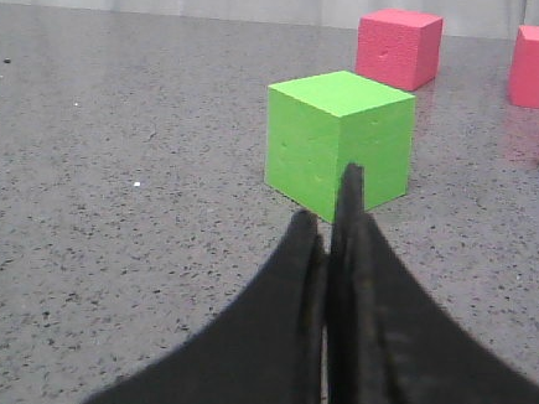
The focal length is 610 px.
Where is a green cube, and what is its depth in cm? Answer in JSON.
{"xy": [338, 145], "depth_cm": 30.5}
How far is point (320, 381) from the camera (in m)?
0.092
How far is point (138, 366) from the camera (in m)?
0.220
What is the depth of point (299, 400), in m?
0.060
